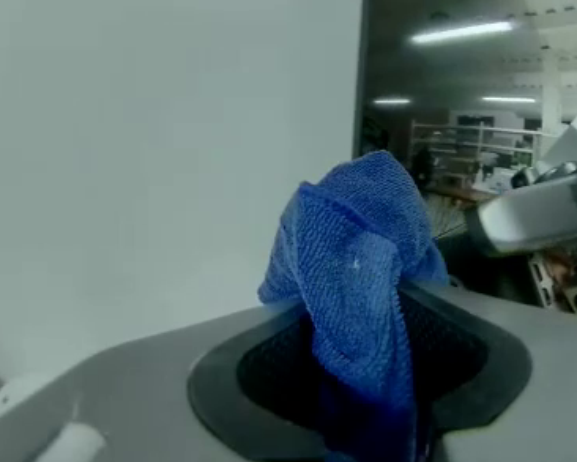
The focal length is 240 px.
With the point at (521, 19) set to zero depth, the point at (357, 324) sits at -100.9 centimeters.
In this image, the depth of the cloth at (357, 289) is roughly 8.8 centimeters.
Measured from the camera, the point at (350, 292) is 8.9 centimeters away.
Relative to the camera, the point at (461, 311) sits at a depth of 6.8 centimeters.
